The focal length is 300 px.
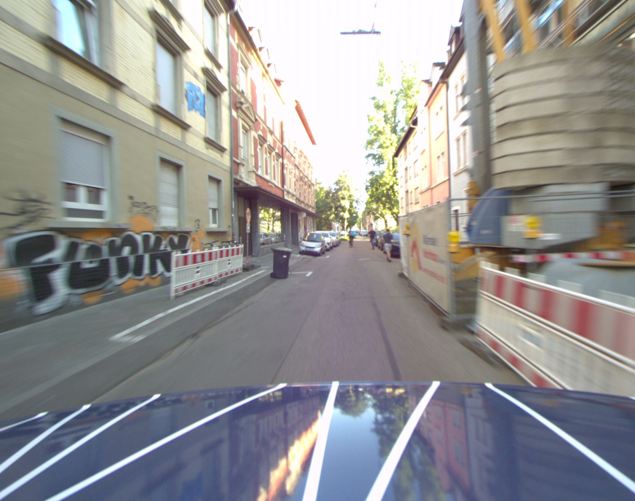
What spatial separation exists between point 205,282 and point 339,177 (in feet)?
136

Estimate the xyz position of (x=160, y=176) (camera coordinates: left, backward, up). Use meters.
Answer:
(4.73, -9.26, 2.29)

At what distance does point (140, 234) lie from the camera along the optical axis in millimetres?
8155

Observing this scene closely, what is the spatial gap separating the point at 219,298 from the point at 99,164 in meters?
4.11

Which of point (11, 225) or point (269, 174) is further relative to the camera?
point (269, 174)

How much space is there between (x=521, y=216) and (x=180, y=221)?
9574 mm

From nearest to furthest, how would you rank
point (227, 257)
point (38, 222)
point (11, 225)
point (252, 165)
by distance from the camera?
point (11, 225), point (38, 222), point (227, 257), point (252, 165)

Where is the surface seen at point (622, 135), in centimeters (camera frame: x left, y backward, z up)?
(-481, -428, 182)

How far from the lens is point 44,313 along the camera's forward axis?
562cm

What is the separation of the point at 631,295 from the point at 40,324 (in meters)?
8.49

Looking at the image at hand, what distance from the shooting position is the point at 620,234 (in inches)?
192

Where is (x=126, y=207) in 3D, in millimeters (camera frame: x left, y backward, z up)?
(4685, -7641, 1085)

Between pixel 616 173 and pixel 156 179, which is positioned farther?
pixel 156 179

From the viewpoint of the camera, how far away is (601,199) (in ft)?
14.3

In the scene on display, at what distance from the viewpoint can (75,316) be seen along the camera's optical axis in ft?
20.3

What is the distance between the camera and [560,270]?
4.18 m

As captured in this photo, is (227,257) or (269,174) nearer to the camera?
(227,257)

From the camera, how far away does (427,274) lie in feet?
19.3

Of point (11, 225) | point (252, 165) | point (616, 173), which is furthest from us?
point (252, 165)

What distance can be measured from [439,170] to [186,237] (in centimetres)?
1857

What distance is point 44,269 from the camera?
5742 millimetres

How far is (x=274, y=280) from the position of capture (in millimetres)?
10423

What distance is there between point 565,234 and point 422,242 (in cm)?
240
